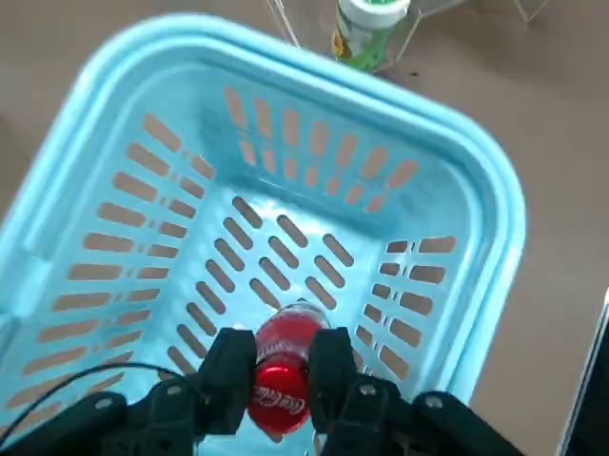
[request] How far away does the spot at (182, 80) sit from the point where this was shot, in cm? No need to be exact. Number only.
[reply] 20
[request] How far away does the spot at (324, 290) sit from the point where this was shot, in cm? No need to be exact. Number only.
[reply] 35
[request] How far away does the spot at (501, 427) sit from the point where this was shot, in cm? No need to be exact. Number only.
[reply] 34
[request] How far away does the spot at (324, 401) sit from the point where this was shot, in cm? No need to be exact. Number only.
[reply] 11
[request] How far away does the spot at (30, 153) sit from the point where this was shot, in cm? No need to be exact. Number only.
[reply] 36
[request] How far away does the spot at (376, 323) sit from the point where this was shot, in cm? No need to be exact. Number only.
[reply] 28
